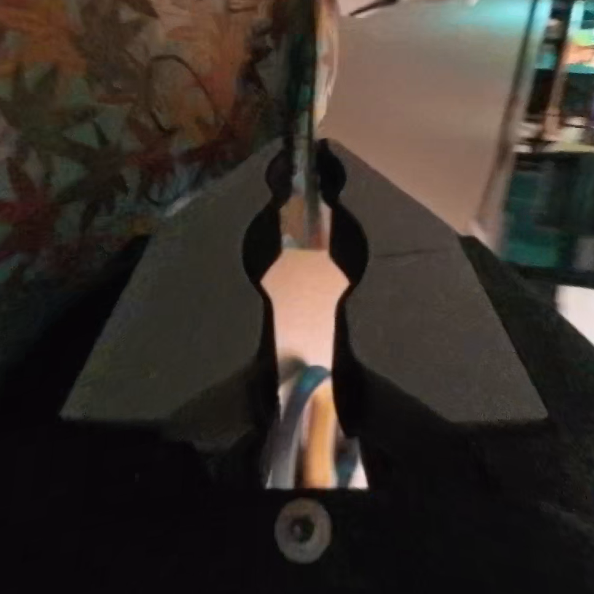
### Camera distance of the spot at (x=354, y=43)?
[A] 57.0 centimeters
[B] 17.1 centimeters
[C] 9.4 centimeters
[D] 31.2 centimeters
B

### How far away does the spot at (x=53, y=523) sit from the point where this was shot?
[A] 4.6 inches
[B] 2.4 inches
B

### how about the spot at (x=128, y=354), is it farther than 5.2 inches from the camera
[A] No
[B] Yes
A

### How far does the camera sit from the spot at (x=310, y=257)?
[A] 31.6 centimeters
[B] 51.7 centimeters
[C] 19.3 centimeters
C

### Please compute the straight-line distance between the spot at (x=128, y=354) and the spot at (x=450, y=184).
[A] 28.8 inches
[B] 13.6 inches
B

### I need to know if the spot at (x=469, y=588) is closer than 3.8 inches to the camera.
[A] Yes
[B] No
A

